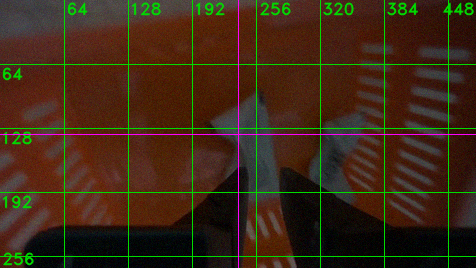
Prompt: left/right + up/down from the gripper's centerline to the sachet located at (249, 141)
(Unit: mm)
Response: 6 millimetres to the left; 13 millimetres up

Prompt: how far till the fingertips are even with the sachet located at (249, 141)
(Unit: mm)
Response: 10 millimetres

